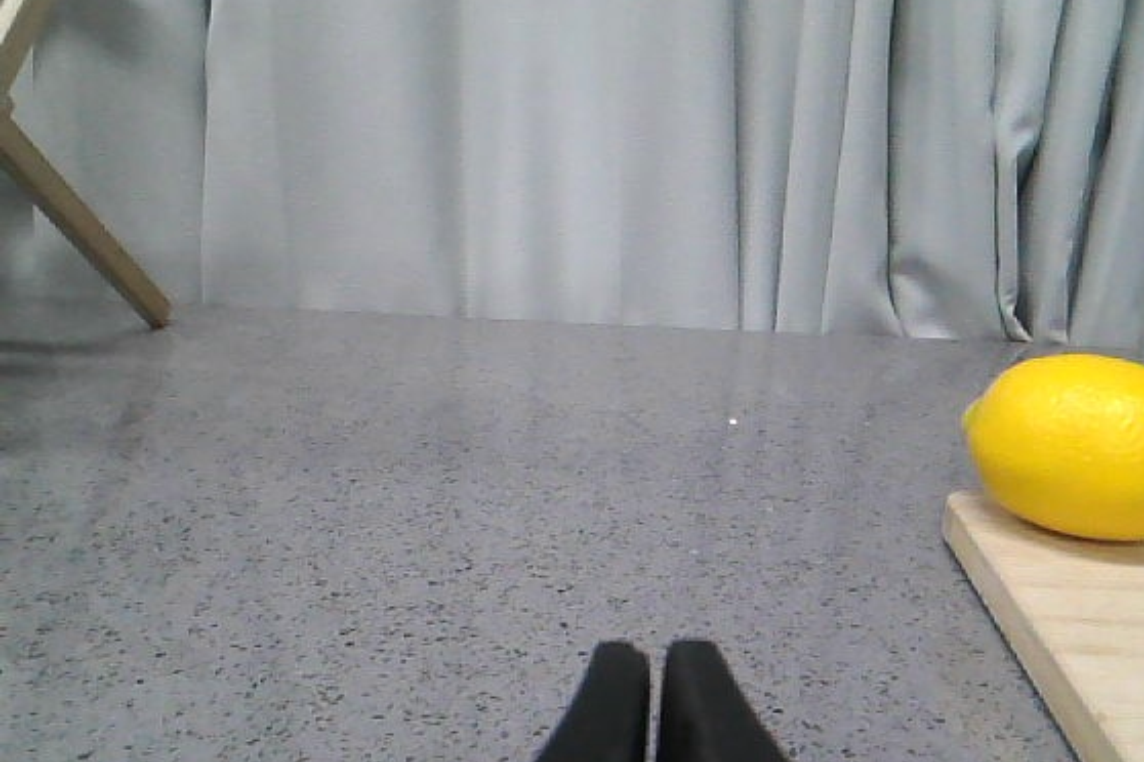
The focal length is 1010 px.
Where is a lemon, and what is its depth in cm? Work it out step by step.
Location: (1106, 445)
Edge pixels: (1106, 357), (1106, 539)
Apparent size = 539 − 357 = 182 px
Real size ≈ 6.3 cm
Distance = focal length × real size ÷ apparent size = 1010 × 6.3 ÷ 182 = 35.0 cm
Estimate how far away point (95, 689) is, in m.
0.285
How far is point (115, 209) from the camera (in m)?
0.686
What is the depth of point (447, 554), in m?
0.372
